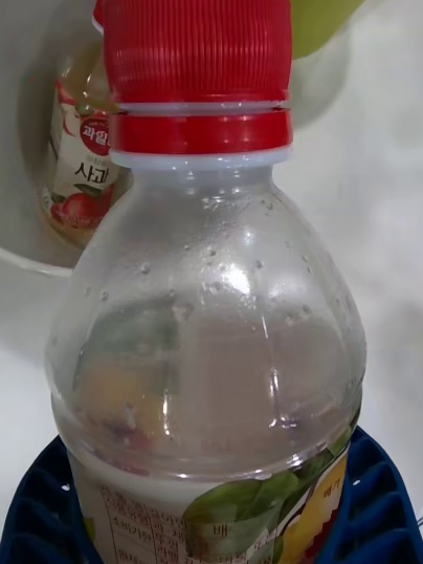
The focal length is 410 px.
> Going by depth from the camera, is point 31,20 the nearer one relative to point 8,267? (Y/N)
Y.
> Going by depth from the camera, is point 420,144 the nearer one relative to point 14,287? (Y/N)
N.
> What is the depth value of point 31,450, in mm? Roughly is fine.
427
> What's the 3D distance point 401,359 to point 420,144, in mm? Roughly is fine.
261
